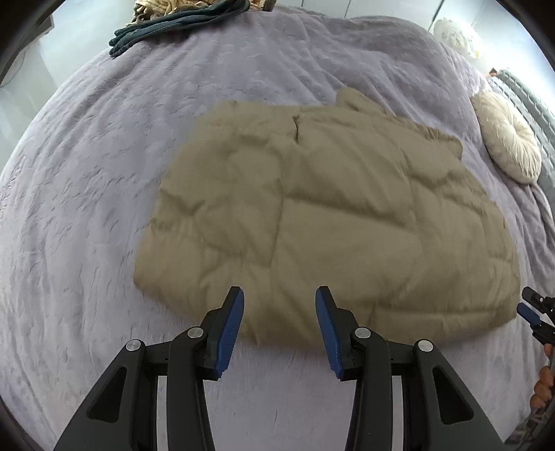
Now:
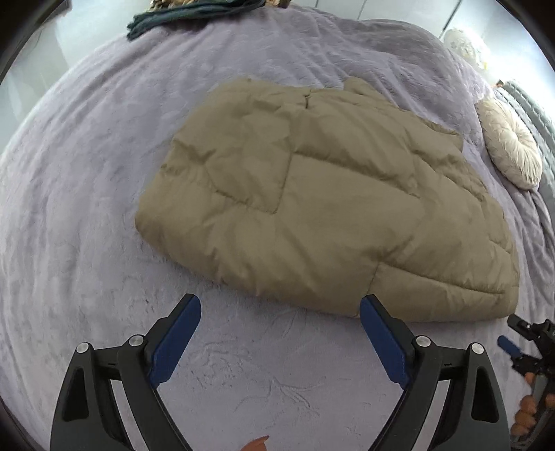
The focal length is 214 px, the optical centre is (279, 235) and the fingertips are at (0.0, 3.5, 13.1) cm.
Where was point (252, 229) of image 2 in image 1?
[247, 283]
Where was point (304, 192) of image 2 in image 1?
[298, 241]
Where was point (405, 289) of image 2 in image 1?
[402, 327]
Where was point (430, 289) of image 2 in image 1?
[427, 322]
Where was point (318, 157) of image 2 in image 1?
[311, 200]
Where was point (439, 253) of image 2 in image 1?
[436, 287]
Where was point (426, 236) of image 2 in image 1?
[423, 274]
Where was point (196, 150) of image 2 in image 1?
[185, 201]
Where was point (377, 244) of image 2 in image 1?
[373, 293]
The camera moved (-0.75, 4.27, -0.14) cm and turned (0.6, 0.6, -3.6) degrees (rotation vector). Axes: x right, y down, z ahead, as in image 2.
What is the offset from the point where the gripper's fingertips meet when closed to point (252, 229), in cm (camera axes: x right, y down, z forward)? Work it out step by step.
Same point in image 1: (247, 283)
Lens distortion: small
Without the rotation = (247, 283) rotated by (-0.6, -0.6, 3.6) degrees = (242, 283)
Disparity in y = 283 - 229 = 54 px
Pixels from centre = 283 - 235 = 48 px
Depth = (focal length * move down - pixels from centre * move ahead) / disparity = (214 * 4.27 - 48 * (-0.14)) / 54 = (913.78 - (-6.72)) / 54 = 920.5 / 54 = 17.0 cm
Right of the camera = (x - centre x) * depth / focal length = (252 - 279) * 17.0 / 214 = -2.1 cm
Down from the camera = (y - centre y) * depth / focal length = (229 - 235) * 17.0 / 214 = -0.5 cm
Offset = (right, down, depth) - fingertips = (-2.1, -0.5, 17.0) - (0.0, 3.5, 13.1) = (-2.1, -4.0, 3.9) cm
If I closed now, would that point be between the fingertips? no
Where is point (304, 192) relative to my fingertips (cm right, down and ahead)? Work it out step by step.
Same point in image 1: (298, 241)
Lens distortion: small
Without the rotation = (298, 241) rotated by (-0.6, -0.6, 3.6) degrees = (295, 244)
Disparity in y = 244 - 192 = 52 px
Pixels from centre = 244 - 235 = 9 px
Depth = (focal length * move down - pixels from centre * move ahead) / disparity = (214 * 4.27 - 9 * (-0.14)) / 52 = (913.78 - (-1.26)) / 52 = 915.04 / 52 = 17.6 cm
Right of the camera = (x - centre x) * depth / focal length = (304 - 279) * 17.6 / 214 = 2.1 cm
Down from the camera = (y - centre y) * depth / focal length = (192 - 235) * 17.6 / 214 = -3.5 cm
Offset = (right, down, depth) - fingertips = (2.1, -3.5, 17.6) - (0.0, 3.5, 13.1) = (2.1, -7.0, 4.5) cm
If I closed now, would that point be between the fingertips? no
